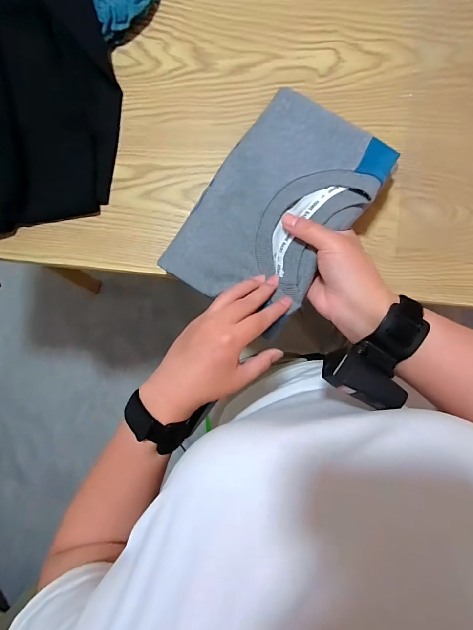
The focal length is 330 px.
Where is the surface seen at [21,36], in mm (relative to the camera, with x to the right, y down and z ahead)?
(-255, -330, 390)

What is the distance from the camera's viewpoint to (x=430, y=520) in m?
0.174

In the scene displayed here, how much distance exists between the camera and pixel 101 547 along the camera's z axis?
29.7 cm

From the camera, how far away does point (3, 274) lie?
3.784ft

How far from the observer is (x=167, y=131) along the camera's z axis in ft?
1.322

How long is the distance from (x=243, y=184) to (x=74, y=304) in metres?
1.017

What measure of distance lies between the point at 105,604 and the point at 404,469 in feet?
0.652

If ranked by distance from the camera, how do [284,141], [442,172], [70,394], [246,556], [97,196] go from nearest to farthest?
1. [246,556]
2. [284,141]
3. [442,172]
4. [97,196]
5. [70,394]

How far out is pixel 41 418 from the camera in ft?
3.855

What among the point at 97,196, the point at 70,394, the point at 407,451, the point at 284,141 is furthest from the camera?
the point at 70,394

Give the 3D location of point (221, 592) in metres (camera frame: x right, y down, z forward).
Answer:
(-0.008, 0.144, 0.170)

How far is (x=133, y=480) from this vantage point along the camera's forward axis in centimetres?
30.3

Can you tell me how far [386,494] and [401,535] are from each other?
2.3 centimetres

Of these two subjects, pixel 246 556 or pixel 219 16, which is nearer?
pixel 246 556

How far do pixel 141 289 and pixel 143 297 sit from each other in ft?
0.096

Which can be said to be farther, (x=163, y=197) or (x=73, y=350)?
(x=73, y=350)

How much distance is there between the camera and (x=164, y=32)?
41.1 centimetres

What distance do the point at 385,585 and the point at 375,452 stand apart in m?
0.075

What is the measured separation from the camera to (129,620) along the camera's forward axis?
0.588 ft

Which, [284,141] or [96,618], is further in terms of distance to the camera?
[284,141]

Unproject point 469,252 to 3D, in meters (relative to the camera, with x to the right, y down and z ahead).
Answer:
(0.248, -0.067, 0.350)

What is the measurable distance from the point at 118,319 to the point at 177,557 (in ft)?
3.415

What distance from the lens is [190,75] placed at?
15.78 inches
